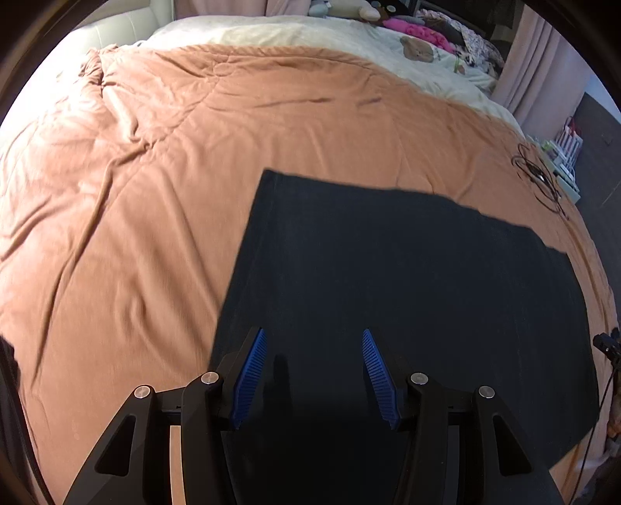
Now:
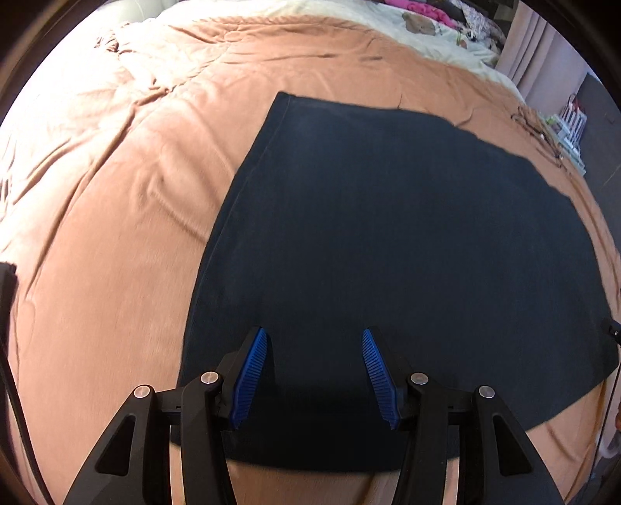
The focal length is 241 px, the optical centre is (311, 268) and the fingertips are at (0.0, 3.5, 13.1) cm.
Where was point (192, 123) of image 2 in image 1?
[169, 214]
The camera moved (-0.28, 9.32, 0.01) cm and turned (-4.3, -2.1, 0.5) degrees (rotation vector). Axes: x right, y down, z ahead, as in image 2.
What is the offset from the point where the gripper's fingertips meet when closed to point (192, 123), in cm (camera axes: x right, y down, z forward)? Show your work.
Same point in image 1: (169, 214)
Lens distortion: too large to triangulate
Estimated depth ≈ 20.9 cm
Right of the camera ≈ -13.3 cm
Down from the camera ≈ -16.3 cm
Offset = (right, down, depth) - fingertips = (-13.3, -16.3, 20.9) - (0.0, 3.5, 13.1) = (-13.3, -19.8, 7.8) cm
Would closing now pinch that exact spot? no
